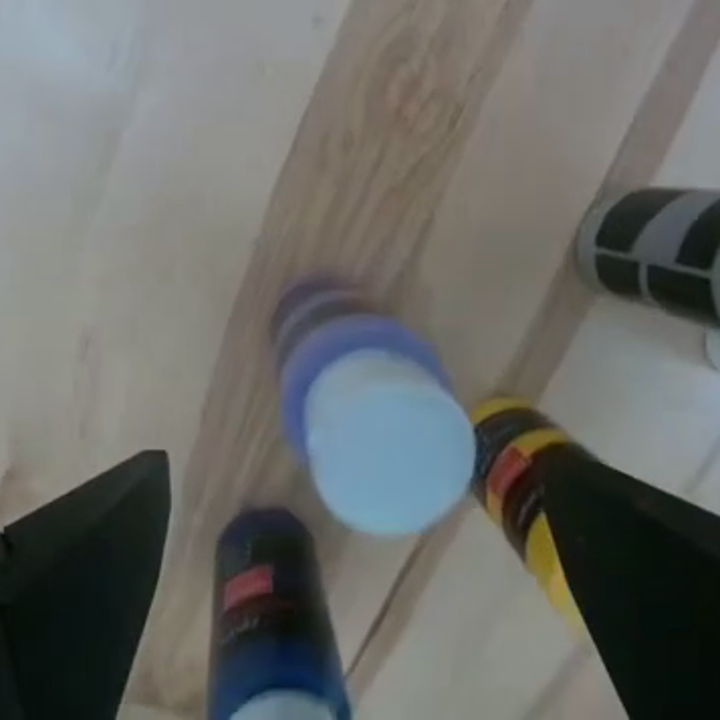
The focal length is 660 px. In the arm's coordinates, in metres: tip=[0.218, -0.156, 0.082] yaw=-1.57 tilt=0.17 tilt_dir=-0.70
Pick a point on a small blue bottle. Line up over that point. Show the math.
Small blue bottle: at (362, 408)
Spot straight below the gripper: (375, 478)
Gap right in the image ≈ -0.004 m
Gap up in the image ≈ 0.014 m
Image right, in the arm's axes = (cos(yaw), sin(yaw)) = (cos(-1.57), sin(-1.57)) = (0.001, -1.000)
Image up, in the arm's axes = (-sin(yaw), cos(yaw)) = (1.000, 0.001)
Move = gap right · image right + gap up · image up = -0.004 · (0.001, -1.000) + 0.014 · (1.000, 0.001) = (0.014, 0.004) m
Goal = tip + move = (0.218, -0.156) + (0.014, 0.004) = (0.232, -0.152) m
Distance to move = √(0.014² + 0.004²) = 0.015 m
Lined up to begin with (within 0.02 m)? 0.015 < 0.02, so yes
